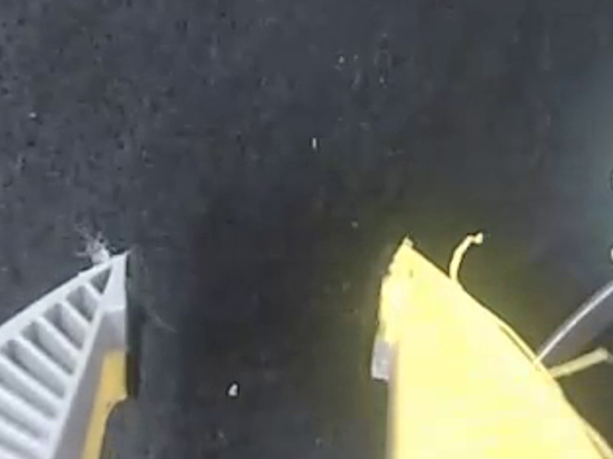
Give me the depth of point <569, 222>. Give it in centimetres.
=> Roughly 14.4 centimetres.
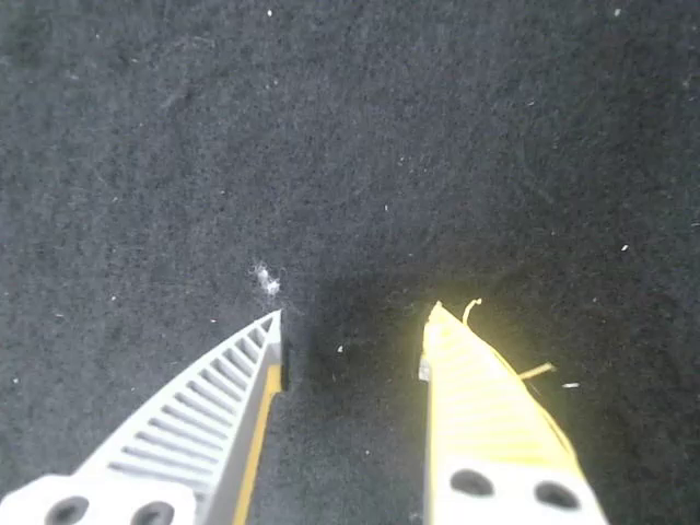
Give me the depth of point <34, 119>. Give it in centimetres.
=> Roughly 13.4 centimetres.
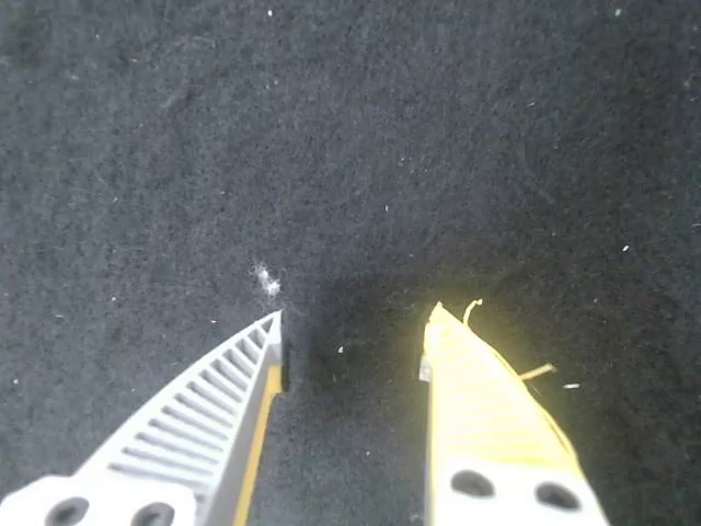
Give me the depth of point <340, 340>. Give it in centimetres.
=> Roughly 13.6 centimetres.
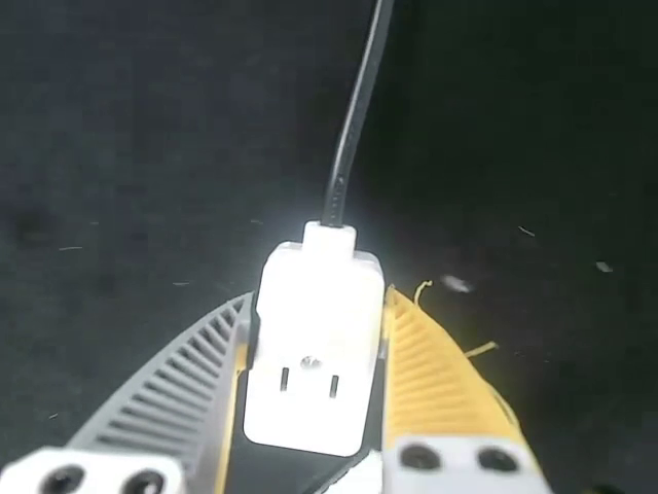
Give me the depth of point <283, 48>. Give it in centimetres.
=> Roughly 12.9 centimetres.
